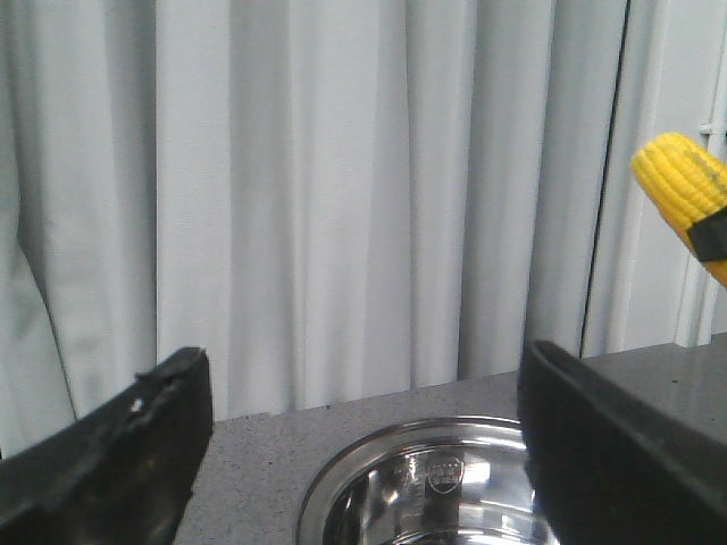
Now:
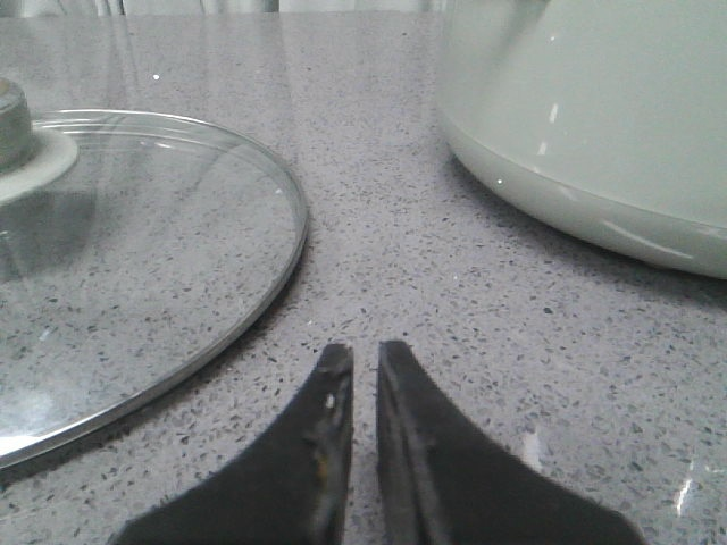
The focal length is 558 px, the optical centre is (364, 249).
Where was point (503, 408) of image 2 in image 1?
out of view
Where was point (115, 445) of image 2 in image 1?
out of view
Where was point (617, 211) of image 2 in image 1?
out of view
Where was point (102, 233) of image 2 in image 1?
out of view
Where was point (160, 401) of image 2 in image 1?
out of view
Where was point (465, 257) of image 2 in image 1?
out of view
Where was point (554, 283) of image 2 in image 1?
out of view
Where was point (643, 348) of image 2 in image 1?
out of view
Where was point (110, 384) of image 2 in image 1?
out of view
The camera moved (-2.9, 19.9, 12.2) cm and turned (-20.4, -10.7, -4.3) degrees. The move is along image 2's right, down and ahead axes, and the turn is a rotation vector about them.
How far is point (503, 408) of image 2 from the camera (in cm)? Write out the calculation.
Match in image 1: out of view, so can't triangulate
Depth by eye ≈ 16.8 cm
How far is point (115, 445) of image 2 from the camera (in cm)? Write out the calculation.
Match in image 1: out of view, so can't triangulate
Depth by eye ≈ 15.6 cm
